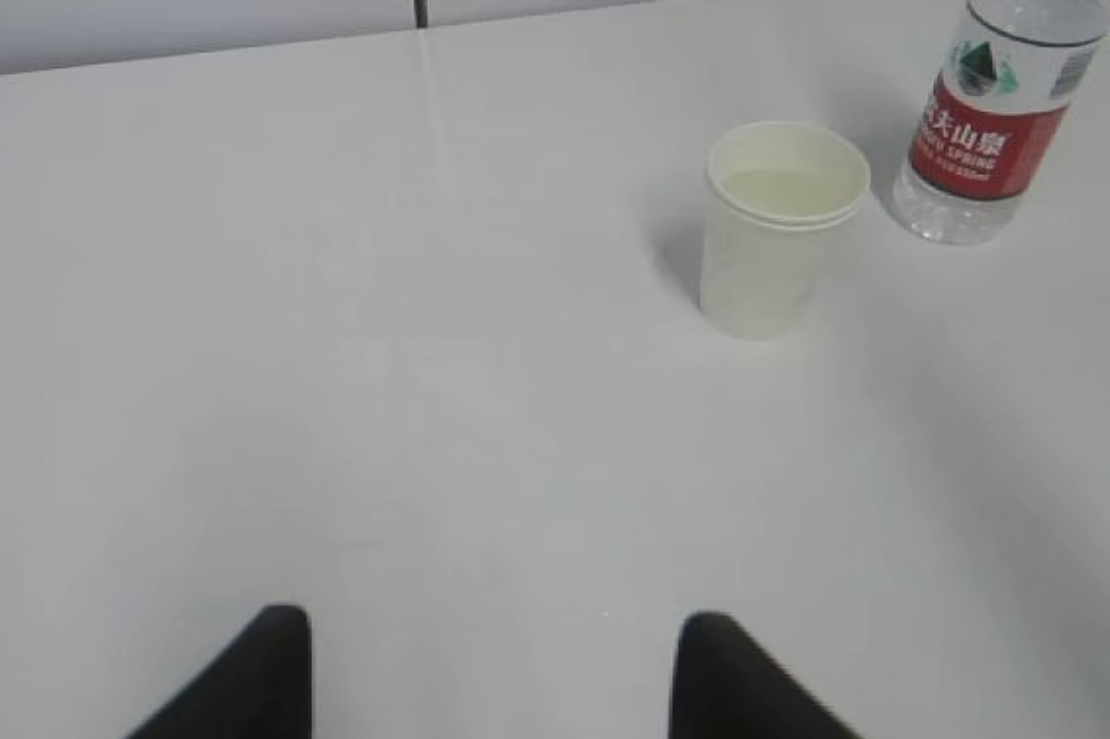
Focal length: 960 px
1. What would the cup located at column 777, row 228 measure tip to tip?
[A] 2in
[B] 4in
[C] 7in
B
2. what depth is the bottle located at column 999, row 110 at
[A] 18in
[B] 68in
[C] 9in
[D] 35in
A
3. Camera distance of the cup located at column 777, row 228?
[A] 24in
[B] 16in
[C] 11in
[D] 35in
B
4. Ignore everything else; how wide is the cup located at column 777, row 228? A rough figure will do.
2in.
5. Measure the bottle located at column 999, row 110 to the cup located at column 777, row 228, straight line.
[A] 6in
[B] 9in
A
